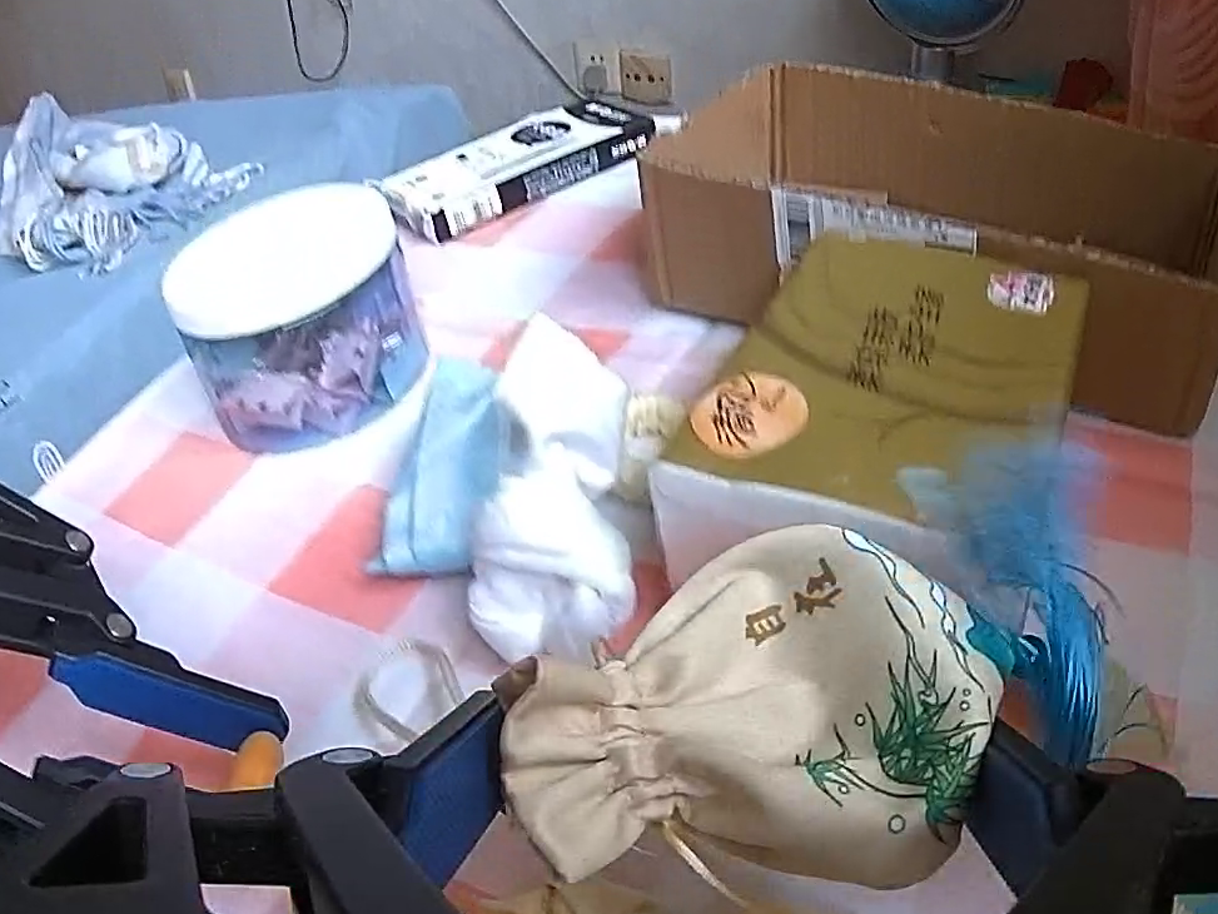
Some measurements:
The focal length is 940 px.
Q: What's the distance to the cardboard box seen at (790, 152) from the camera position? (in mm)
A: 446 mm
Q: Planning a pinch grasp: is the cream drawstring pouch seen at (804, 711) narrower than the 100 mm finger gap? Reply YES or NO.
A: YES
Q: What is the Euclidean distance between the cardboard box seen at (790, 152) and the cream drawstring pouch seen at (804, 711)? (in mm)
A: 377 mm
